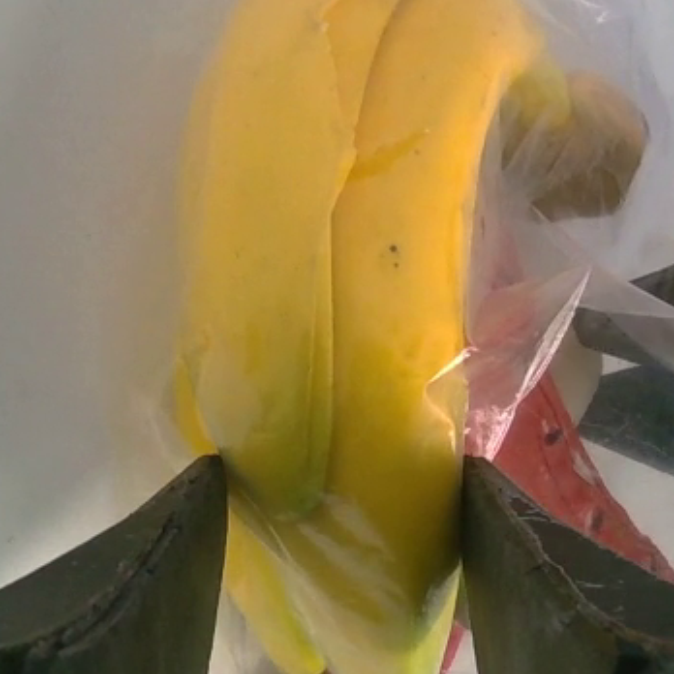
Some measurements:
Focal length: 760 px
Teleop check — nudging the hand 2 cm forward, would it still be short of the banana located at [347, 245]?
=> No
